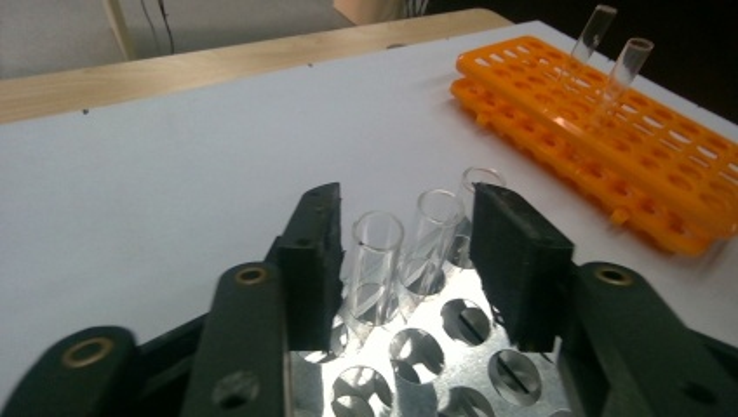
The estimated depth of the spot at (422, 329) from the camera is 0.132 m.
The image puts the spot at (728, 289) at a depth of 0.265 m.
From where the picture was taken, the spot at (119, 51) is about 1.630 m away.
Between the spot at (32, 66) and the spot at (373, 313), the one closer to the camera is the spot at (373, 313).
